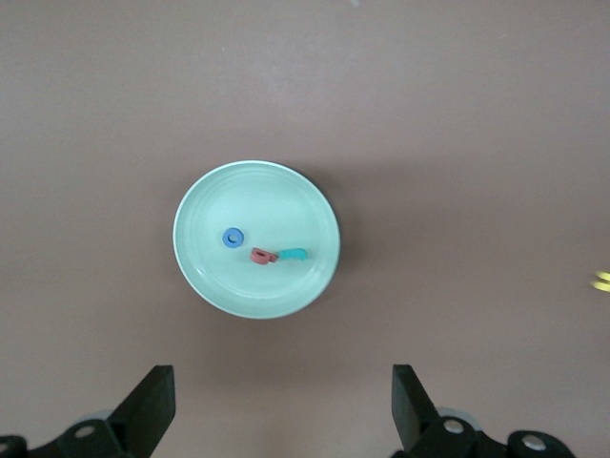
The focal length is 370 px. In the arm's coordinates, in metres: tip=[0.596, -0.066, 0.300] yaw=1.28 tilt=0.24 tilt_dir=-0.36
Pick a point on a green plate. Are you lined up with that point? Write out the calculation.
Green plate: pixel (259, 197)
Going straight down, the gripper lands at: (302, 204)
Gap right in the picture ≈ -0.052 m
Gap up in the picture ≈ 0.009 m
Picture right, in the arm's axes = (cos(yaw), sin(yaw)) = (cos(1.28), sin(1.28)) = (0.287, 0.958)
Picture up, in the arm's axes = (-sin(yaw), cos(yaw)) = (-0.958, 0.287)
Move = gap right × picture right + gap up × picture up = -0.052 × (0.287, 0.958) + 0.009 × (-0.958, 0.287) = (-0.024, -0.047) m
Target = tip + move = (0.596, -0.066) + (-0.024, -0.047) = (0.572, -0.113) m
Length of the move = √((-0.024)² + (-0.047)²) = 0.053 m
Lined up (within 0.02 m)? 0.053 ≥ 0.02, so no
